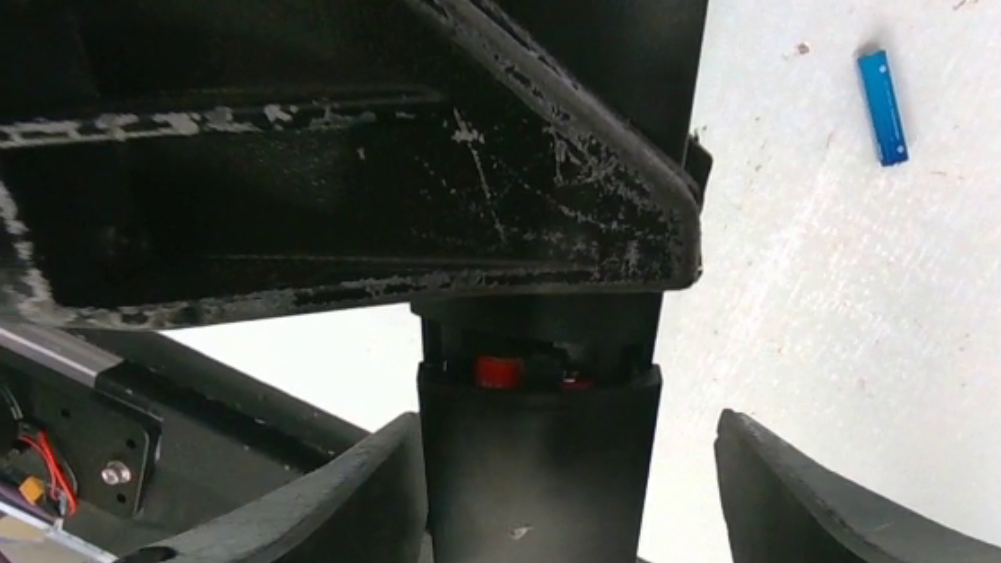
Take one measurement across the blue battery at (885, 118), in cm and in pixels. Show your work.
True size: about 4.3 cm
Edge pixels: (871, 52), (896, 164)
Size in pixels = sqrt((896 - 871)^2 + (164 - 52)^2) = 115 px
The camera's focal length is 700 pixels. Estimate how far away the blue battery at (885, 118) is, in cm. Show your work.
Depth = focal length * true size / size in pixels = 700 * 4.3 / 115 = 26.2 cm
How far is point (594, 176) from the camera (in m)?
0.08
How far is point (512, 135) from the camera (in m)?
0.08
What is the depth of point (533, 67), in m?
0.08
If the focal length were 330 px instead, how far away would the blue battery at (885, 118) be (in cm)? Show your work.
Depth = focal length * true size / size in pixels = 330 * 4.3 / 115 = 12.3 cm
